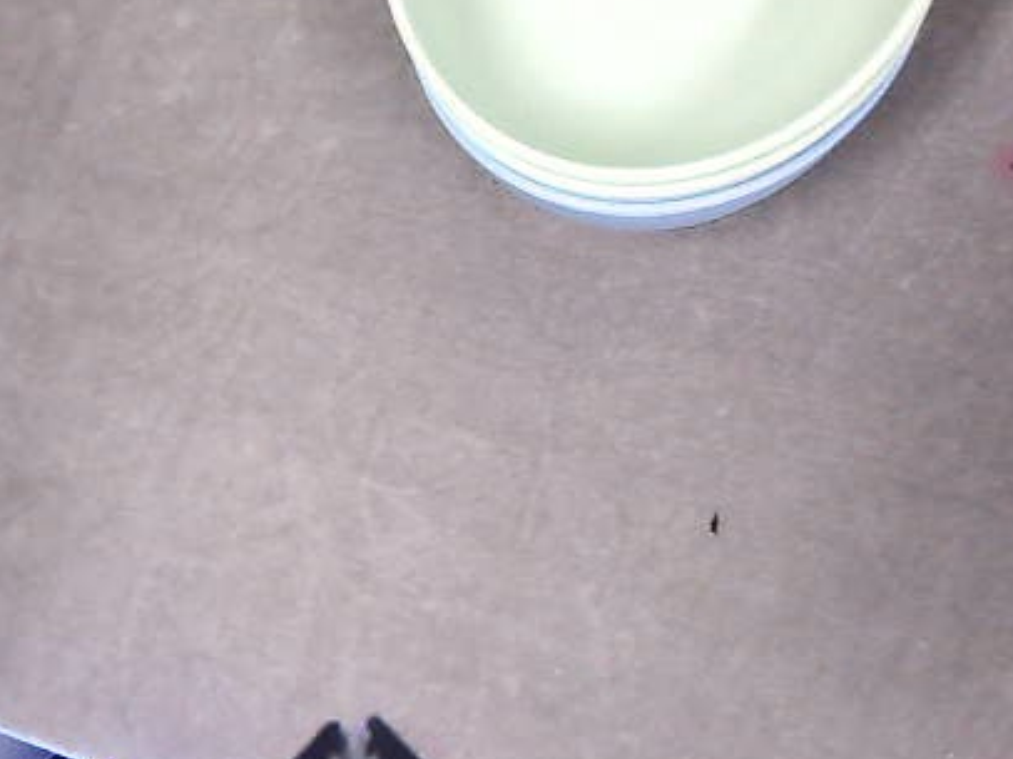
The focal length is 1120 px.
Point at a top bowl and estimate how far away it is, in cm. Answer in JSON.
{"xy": [603, 63], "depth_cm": 35.4}
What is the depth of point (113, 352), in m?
0.382
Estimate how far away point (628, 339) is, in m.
0.345
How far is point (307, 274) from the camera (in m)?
0.370
